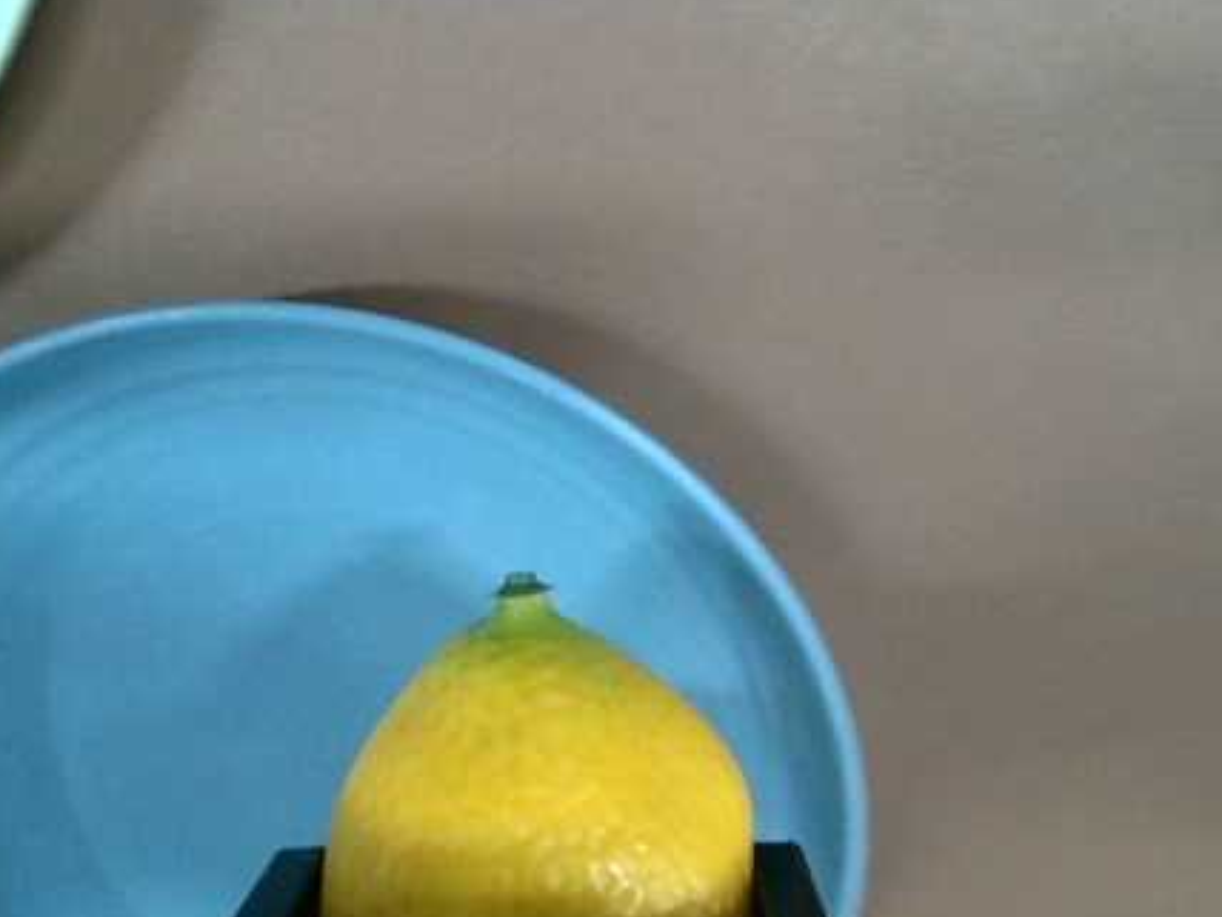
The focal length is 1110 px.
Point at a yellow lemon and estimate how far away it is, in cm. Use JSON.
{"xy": [535, 881], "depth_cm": 13.1}
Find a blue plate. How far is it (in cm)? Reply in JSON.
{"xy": [64, 652], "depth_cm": 20.5}
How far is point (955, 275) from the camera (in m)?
0.188
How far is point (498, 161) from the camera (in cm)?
18.3
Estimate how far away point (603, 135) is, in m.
0.181
